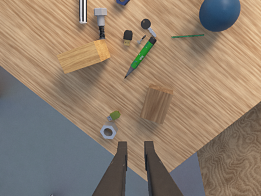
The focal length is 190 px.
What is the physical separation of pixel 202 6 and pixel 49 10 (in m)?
0.325

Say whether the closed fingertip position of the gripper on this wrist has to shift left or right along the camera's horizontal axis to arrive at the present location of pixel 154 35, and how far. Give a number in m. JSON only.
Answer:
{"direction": "right", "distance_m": 0.046}

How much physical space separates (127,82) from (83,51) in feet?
0.414

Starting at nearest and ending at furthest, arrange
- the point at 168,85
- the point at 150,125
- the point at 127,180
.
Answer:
the point at 168,85, the point at 150,125, the point at 127,180

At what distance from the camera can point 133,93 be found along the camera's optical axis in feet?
1.508

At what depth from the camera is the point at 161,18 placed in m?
0.391

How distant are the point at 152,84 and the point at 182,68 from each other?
7.5cm

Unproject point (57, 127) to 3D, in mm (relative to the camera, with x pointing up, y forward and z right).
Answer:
(-228, 1485, -569)

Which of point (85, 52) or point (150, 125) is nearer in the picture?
point (85, 52)

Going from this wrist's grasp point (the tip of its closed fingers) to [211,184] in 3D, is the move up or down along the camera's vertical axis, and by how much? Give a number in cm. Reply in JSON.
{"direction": "down", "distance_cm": 28.9}

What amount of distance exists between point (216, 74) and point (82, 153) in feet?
4.427

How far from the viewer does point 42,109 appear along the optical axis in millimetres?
1455

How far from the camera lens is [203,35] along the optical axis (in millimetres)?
384

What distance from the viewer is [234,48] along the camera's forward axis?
0.384 metres

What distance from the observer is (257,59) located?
0.383 metres

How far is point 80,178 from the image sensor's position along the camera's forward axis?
162.6 centimetres

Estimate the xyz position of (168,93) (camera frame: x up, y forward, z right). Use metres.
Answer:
(0.009, 0.410, 0.083)

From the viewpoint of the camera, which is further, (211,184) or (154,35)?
(211,184)

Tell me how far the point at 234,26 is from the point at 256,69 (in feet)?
0.323

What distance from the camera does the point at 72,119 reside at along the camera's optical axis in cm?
52.2

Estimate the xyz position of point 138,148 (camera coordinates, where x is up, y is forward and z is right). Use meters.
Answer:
(-0.135, 0.512, 0.021)

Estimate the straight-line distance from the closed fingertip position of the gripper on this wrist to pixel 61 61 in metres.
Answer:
0.309

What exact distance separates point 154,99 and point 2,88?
4.799 feet

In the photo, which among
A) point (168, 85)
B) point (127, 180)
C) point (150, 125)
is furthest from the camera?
point (127, 180)

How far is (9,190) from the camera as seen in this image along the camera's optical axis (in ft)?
6.144

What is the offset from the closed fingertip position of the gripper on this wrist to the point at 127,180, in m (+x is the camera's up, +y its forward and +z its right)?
(-0.620, 1.380, -0.031)

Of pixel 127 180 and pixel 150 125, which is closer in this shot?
pixel 150 125
